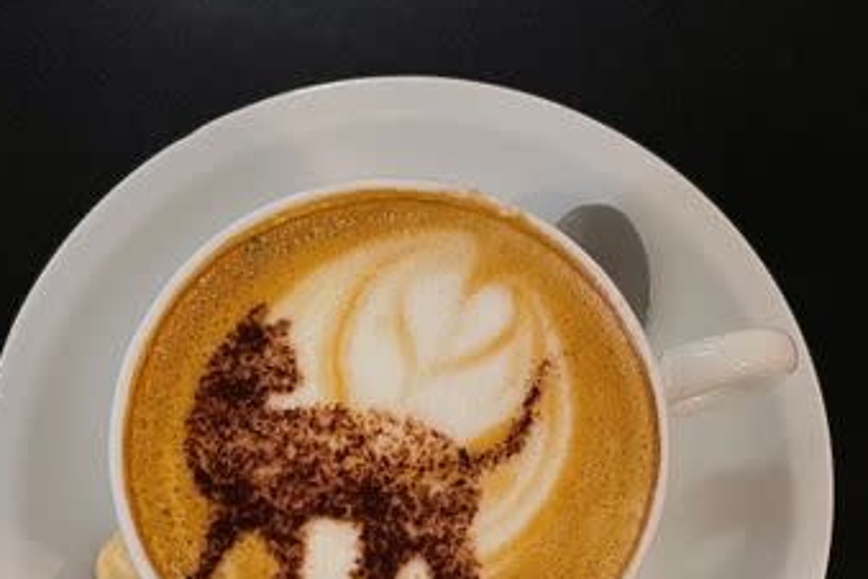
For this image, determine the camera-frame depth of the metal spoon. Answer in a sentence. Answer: In this image, the depth of the metal spoon is roughly 411 millimeters.
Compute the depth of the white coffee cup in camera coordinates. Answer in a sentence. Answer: The white coffee cup lies at roughly 381 millimeters from the camera.
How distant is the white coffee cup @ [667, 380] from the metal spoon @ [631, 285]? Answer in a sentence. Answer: The direct distance between the metal spoon @ [631, 285] and the white coffee cup @ [667, 380] works out to 36 millimeters.
